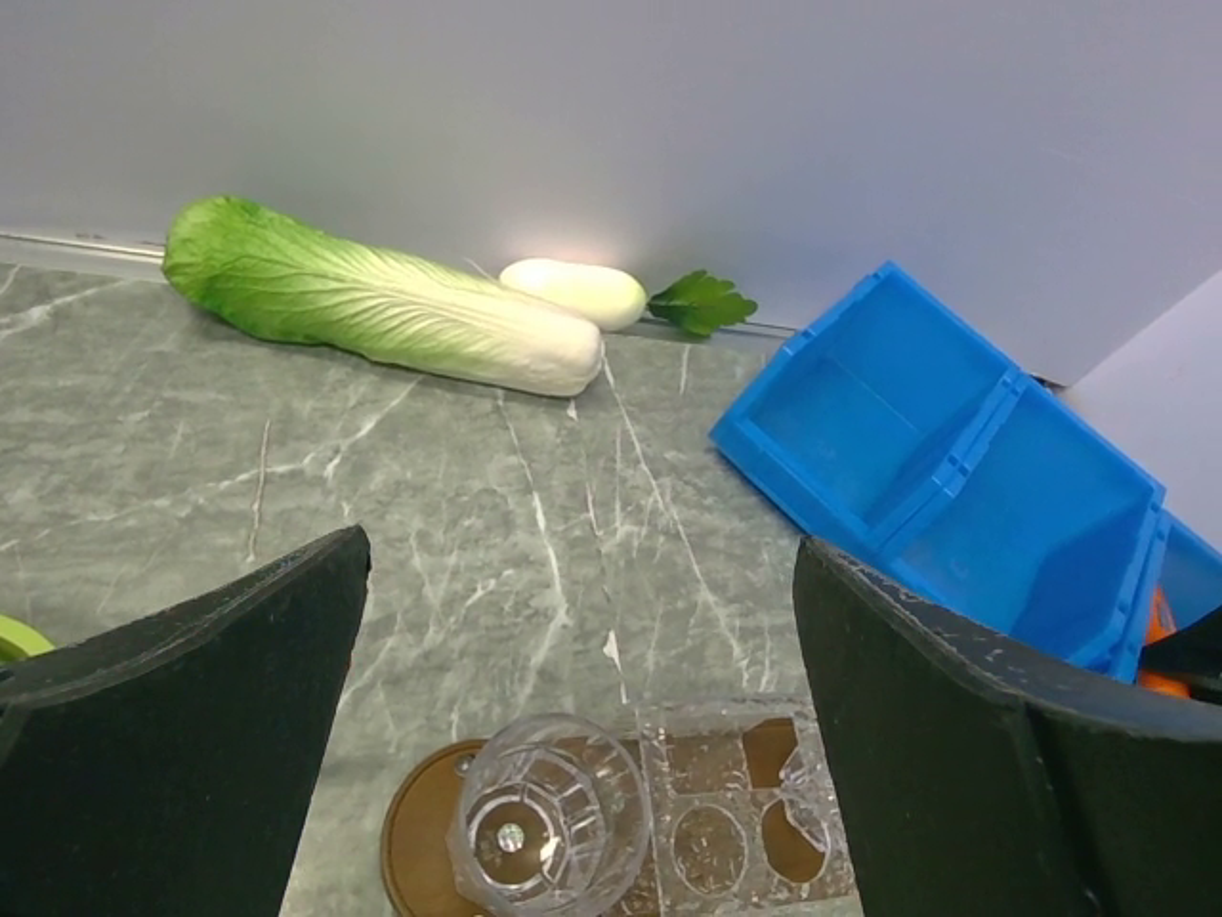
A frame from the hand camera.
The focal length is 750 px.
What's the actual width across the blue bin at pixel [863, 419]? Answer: 15.9cm
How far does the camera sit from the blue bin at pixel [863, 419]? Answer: 71.1cm
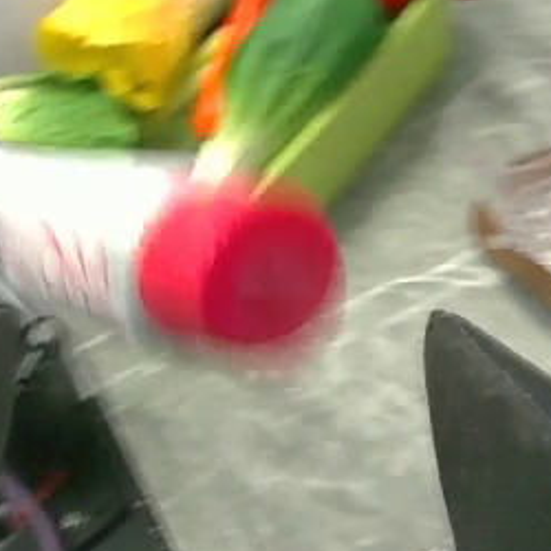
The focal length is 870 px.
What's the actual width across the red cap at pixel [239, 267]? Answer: 3.1cm
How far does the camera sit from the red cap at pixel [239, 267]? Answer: 12.7cm
